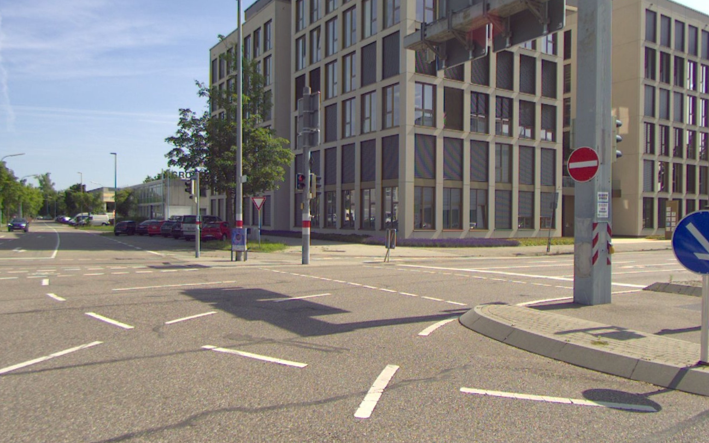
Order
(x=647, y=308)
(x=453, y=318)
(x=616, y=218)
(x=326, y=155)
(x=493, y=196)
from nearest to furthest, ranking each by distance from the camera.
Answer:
1. (x=453, y=318)
2. (x=647, y=308)
3. (x=493, y=196)
4. (x=326, y=155)
5. (x=616, y=218)

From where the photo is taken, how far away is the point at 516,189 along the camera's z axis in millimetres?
44497

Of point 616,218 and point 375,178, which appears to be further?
point 616,218

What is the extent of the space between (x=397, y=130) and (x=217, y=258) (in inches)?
842

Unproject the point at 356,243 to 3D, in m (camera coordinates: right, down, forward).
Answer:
(0.09, 1.24, 32.22)

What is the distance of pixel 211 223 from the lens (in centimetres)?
3690

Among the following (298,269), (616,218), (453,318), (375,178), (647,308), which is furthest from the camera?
(616,218)

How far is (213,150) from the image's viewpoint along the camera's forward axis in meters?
32.7

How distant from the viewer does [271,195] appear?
5434cm

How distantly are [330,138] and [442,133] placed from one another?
10062mm

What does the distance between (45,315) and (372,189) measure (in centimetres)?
3337

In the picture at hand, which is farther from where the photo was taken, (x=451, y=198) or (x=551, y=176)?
(x=551, y=176)

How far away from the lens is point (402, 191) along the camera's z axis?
3743 cm

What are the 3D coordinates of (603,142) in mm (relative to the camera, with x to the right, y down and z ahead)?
(4340, -1328, 9695)

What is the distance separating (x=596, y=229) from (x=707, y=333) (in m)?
2.70

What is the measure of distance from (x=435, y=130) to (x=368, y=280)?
92.9 ft

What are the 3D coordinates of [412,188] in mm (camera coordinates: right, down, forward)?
(4109, -2260, 38618)

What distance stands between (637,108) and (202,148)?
1689 inches

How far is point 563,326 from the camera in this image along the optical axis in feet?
21.5

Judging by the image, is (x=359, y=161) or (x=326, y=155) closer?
(x=359, y=161)

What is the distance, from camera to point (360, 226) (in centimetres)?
4151

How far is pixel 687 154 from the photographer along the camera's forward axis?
5927 cm

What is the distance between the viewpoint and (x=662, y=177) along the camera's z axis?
5699 centimetres
